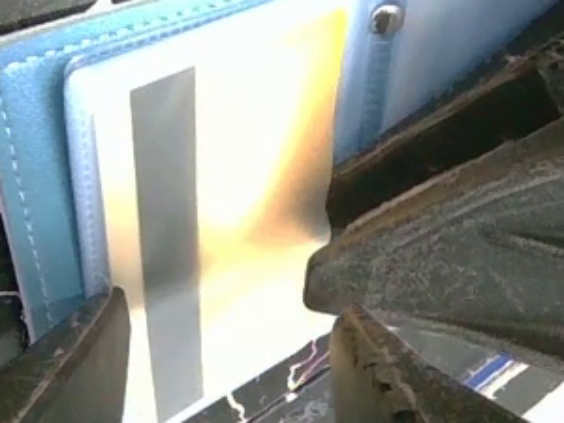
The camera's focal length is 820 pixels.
Operator: How far does the camera sit from the surface at (337, 213)?
Robot: 17.4cm.
Operator: Looking at this photo, what's the depth of the surface at (188, 156)?
Robot: 14.4cm.
Operator: Calculate the distance from the surface at (386, 350) to the surface at (337, 213).
Robot: 6.6cm.
